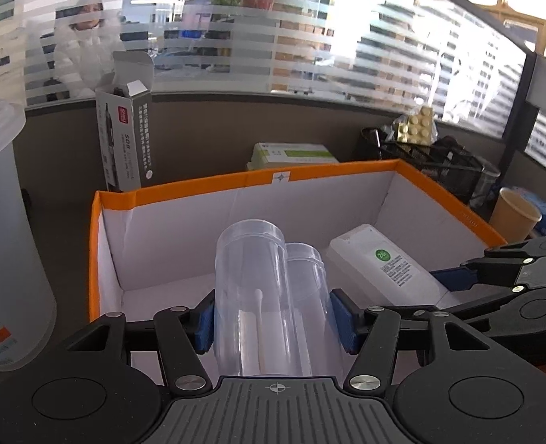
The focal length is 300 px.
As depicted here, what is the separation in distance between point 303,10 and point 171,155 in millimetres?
236

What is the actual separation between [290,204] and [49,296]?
0.226m

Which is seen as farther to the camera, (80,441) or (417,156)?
(417,156)

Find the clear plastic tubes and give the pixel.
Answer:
(270,291)

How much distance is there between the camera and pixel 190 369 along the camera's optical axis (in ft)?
0.214

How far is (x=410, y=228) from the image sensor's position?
280mm

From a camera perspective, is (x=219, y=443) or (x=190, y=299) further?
(x=190, y=299)

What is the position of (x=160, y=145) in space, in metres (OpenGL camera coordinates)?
(-0.136, 0.092, -0.333)

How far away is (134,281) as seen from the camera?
0.796 ft

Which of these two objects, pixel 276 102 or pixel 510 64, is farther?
pixel 510 64

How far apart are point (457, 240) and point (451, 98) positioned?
30.4 cm

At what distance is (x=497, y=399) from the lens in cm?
4.3

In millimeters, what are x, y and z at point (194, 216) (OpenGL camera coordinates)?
(-61, 4, -225)

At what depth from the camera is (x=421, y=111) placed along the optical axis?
388 mm

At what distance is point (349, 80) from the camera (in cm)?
34.7

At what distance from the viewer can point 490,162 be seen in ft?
1.624

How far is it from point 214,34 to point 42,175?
27.8 cm

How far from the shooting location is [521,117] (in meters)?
0.434
